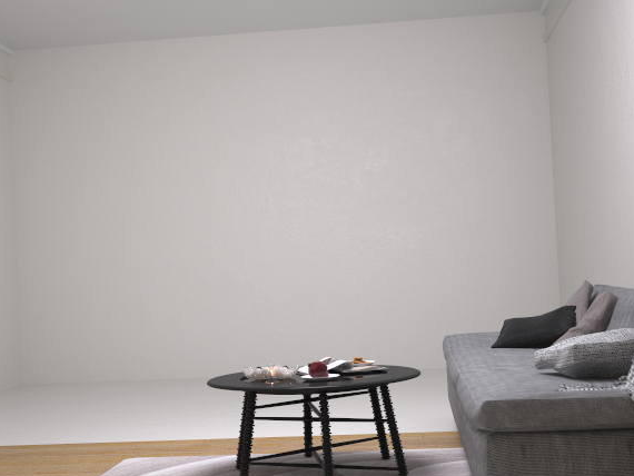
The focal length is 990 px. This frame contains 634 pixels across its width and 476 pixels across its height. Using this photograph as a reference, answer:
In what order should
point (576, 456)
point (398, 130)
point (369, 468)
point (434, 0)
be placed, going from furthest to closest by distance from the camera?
point (398, 130)
point (434, 0)
point (369, 468)
point (576, 456)

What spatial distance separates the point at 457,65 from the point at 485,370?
526 cm

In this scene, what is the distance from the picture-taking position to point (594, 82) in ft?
22.6

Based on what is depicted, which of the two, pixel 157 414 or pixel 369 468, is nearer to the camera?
pixel 369 468

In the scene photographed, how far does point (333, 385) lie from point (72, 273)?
5.98 meters

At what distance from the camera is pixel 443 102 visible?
911cm

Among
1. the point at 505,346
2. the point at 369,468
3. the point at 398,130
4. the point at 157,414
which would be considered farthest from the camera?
the point at 398,130

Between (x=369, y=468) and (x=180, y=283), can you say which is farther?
(x=180, y=283)

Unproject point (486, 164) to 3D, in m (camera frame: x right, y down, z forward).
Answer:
(1.55, -0.67, 9.05)

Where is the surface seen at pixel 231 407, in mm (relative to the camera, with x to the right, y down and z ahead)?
(-599, 1194, 6903)

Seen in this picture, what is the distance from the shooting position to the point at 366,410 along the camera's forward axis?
6.41 metres

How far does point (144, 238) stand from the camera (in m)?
9.32

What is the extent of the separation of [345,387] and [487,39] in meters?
5.90

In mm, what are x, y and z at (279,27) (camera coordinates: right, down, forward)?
(-347, -1946, 9148)

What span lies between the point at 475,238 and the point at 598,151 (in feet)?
7.64

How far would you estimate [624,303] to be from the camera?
15.1 ft

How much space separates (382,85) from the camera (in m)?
9.16

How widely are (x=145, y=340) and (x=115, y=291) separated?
548 mm

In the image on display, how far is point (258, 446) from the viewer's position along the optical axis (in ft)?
16.9

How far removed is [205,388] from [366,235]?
2.10 meters

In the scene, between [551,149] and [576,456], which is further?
[551,149]

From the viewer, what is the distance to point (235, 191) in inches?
364

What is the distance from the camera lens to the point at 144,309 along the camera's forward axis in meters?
9.29
